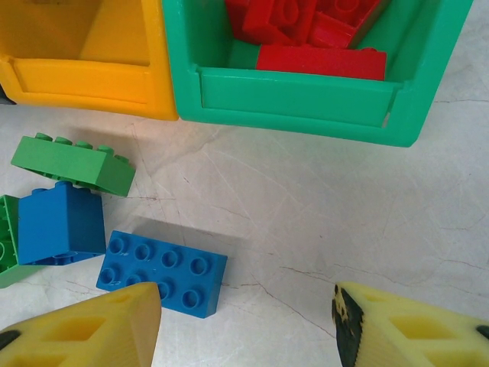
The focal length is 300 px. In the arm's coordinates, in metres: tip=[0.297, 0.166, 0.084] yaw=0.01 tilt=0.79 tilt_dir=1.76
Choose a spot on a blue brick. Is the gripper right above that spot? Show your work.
Blue brick: at (187, 274)
Going straight down, the gripper lands at: (269, 291)
Gap right in the image ~ -0.039 m
Gap up in the image ~ 0.008 m
Image right, in the arm's axes = (cos(yaw), sin(yaw)) = (cos(0.01), sin(0.01)) = (1.000, 0.010)
Image up, in the arm's axes = (-sin(yaw), cos(yaw)) = (-0.010, 1.000)
Move = gap right * image right + gap up * image up = -0.039 * (1.000, 0.010) + 0.008 * (-0.010, 1.000) = (-0.039, 0.008) m
Goal = tip + move = (0.297, 0.166) + (-0.039, 0.008) = (0.258, 0.174) m
Distance to move = sqrt((-0.039)**2 + 0.008**2) = 0.040 m
Lined up (within 0.02 m)? 0.040 >= 0.02, so no
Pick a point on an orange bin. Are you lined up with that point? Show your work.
Orange bin: at (77, 53)
Going straight down, the gripper lands at: (269, 291)
Gap right in the image ~ -0.138 m
Gap up in the image ~ 0.168 m
Image right, in the arm's axes = (cos(yaw), sin(yaw)) = (cos(0.01), sin(0.01)) = (1.000, 0.010)
Image up, in the arm's axes = (-sin(yaw), cos(yaw)) = (-0.010, 1.000)
Move = gap right * image right + gap up * image up = -0.138 * (1.000, 0.010) + 0.168 * (-0.010, 1.000) = (-0.140, 0.167) m
Goal = tip + move = (0.297, 0.166) + (-0.140, 0.167) = (0.157, 0.333) m
Distance to move = sqrt((-0.140)**2 + 0.167**2) = 0.218 m
Lined up (within 0.02 m)? 0.218 >= 0.02, so no
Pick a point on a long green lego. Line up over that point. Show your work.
Long green lego: at (95, 170)
Going straight down, the gripper lands at: (269, 291)
Gap right in the image ~ -0.091 m
Gap up in the image ~ 0.064 m
Image right, in the arm's axes = (cos(yaw), sin(yaw)) = (cos(0.01), sin(0.01)) = (1.000, 0.010)
Image up, in the arm's axes = (-sin(yaw), cos(yaw)) = (-0.010, 1.000)
Move = gap right * image right + gap up * image up = -0.091 * (1.000, 0.010) + 0.064 * (-0.010, 1.000) = (-0.092, 0.063) m
Goal = tip + move = (0.297, 0.166) + (-0.092, 0.063) = (0.205, 0.229) m
Distance to move = sqrt((-0.092)**2 + 0.063**2) = 0.112 m
Lined up already (within 0.02 m)? 0.112 >= 0.02, so no
